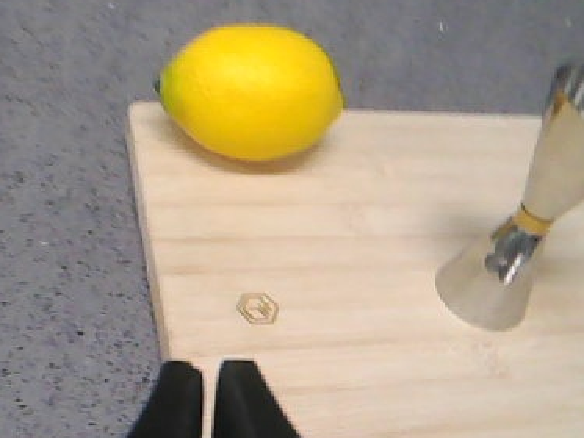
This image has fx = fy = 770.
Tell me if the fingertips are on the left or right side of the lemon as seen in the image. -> left
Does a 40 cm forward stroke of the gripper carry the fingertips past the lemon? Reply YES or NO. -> YES.
